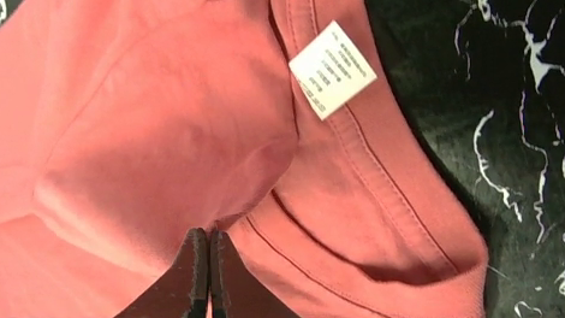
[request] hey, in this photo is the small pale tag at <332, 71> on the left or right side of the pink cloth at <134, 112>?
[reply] right
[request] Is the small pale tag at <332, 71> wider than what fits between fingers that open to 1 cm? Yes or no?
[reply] yes
